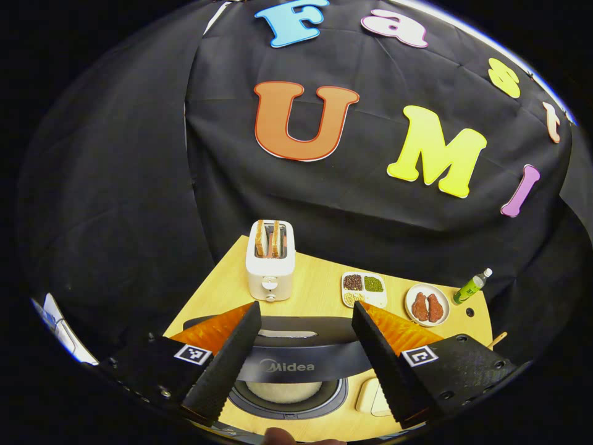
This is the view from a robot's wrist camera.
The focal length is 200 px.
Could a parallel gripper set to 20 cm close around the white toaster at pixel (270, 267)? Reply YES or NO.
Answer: YES
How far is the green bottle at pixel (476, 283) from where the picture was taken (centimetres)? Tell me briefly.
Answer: Roughly 45.3 cm from the viewpoint.
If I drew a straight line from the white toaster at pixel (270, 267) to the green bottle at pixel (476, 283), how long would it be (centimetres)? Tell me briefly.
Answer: It comes to 63.8 cm.
